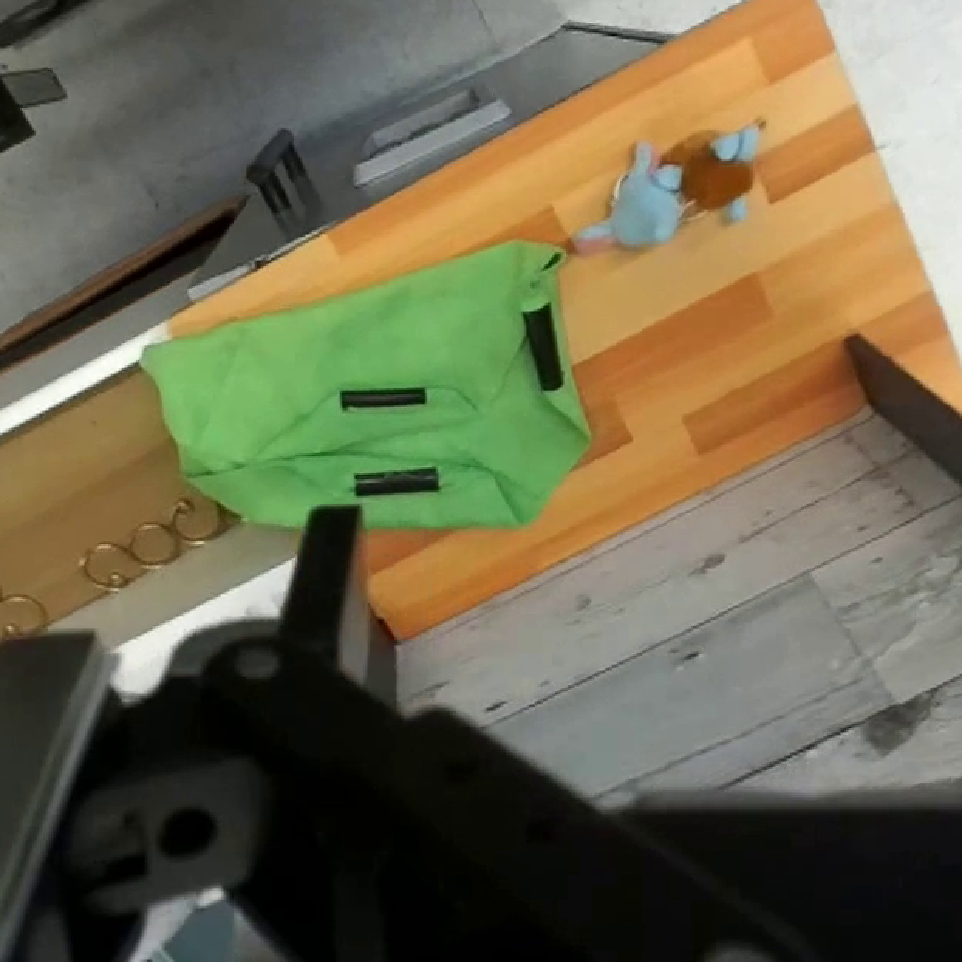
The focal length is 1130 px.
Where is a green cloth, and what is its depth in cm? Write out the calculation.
Location: (427, 330)
Edge pixels: (348, 294), (415, 526)
Span in the image = √((415 − 348)² + (526 − 294)²) = 241 px
True span ≈ 13.9 cm
Depth = focal length × true span / span in the image = 1130 × 13.9 / 241 = 65.2 cm
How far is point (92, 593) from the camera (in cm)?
78.8
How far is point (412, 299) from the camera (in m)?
0.61
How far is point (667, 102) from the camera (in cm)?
59.5
